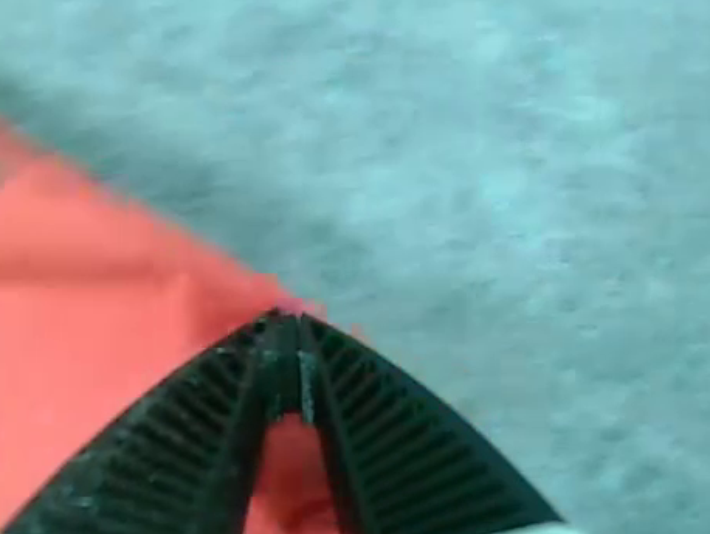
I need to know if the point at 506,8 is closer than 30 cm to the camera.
Yep.
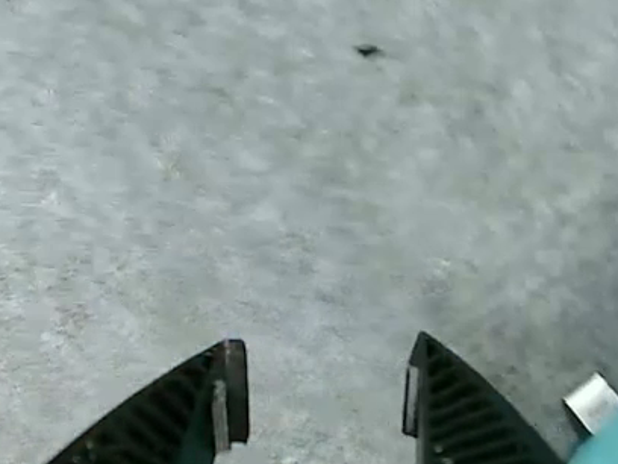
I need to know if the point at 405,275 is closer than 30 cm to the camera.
Yep.
